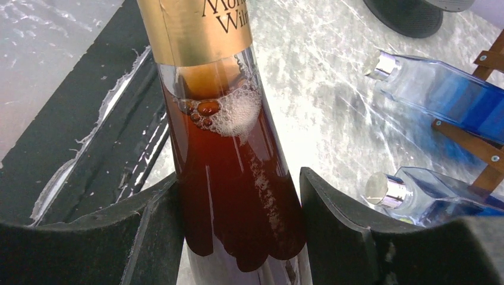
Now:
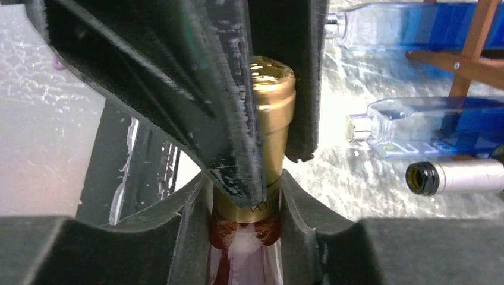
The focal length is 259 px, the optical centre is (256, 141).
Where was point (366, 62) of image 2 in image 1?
[394, 117]
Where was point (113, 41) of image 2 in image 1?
out of view
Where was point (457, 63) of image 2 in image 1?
[496, 156]
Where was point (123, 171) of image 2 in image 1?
[81, 143]
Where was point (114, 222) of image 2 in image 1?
[41, 209]
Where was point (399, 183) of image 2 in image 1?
hidden
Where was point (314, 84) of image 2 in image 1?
moved
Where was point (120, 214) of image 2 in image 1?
[54, 199]
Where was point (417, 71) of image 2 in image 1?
[438, 145]
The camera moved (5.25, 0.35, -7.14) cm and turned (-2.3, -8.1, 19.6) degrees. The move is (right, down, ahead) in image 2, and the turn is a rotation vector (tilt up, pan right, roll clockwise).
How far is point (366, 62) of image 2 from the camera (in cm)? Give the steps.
In image 1: (394, 117)
Lens distortion: small
With the camera's turn undone = (394, 117) rotated by (2.3, 8.1, -19.6) degrees = (426, 48)
Disparity in x = 426 − 366 = 60 px
Pixels from centre = 426 − 256 = 170 px
Depth = (focal length × move right − pixels from centre × move ahead) / disparity = (259 × 5.25 − 170 × (-7.14)) / 60 = (1359.75 − (-1213.8)) / 60 = 2573.55 / 60 = 42.9 cm
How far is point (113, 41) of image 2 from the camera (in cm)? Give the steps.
In image 1: out of view, so can't triangulate
Depth by eye ≈ 6.4 cm
